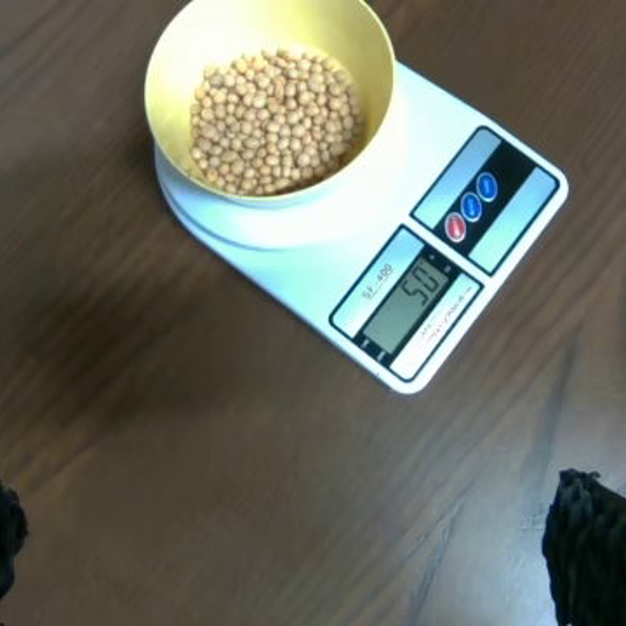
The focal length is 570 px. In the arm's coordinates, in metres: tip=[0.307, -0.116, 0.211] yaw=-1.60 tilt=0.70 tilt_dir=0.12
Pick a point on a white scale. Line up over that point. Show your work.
White scale: pixel (390, 258)
Spot straight below the gripper: (334, 471)
Offset right in the picture: about 0.032 m
Offset up in the picture: about 0.111 m
Picture right, in the arm's axes = (cos(yaw), sin(yaw)) = (cos(-1.60), sin(-1.60)) = (-0.029, -1.000)
Picture up, in the arm's axes = (-sin(yaw), cos(yaw)) = (1.000, -0.029)
Move = offset right * picture right + offset up * picture up = 0.032 * (-0.029, -1.000) + 0.111 * (1.000, -0.029) = (0.110, -0.035) m
New position = tip + move = (0.307, -0.116) + (0.110, -0.035) = (0.417, -0.151) m
Length of the move = sqrt(0.110^2 + (-0.035)^2) = 0.115 m
Lined up already (within 0.02 m)? 0.115 >= 0.02, so no
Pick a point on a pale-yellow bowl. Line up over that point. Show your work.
Pale-yellow bowl: pixel (219, 28)
Spot straight below the gripper: (334, 471)
Offset right in the picture: about -0.053 m
Offset up in the picture: about 0.222 m
Picture right, in the arm's axes = (cos(yaw), sin(yaw)) = (cos(-1.60), sin(-1.60)) = (-0.029, -1.000)
Picture up, in the arm's axes = (-sin(yaw), cos(yaw)) = (1.000, -0.029)
Move = offset right * picture right + offset up * picture up = -0.053 * (-0.029, -1.000) + 0.222 * (1.000, -0.029) = (0.224, 0.047) m
New position = tip + move = (0.307, -0.116) + (0.224, 0.047) = (0.531, -0.069) m
Length of the move = sqrt(0.224^2 + 0.047^2) = 0.229 m
Lined up already (within 0.02 m)? 0.229 >= 0.02, so no
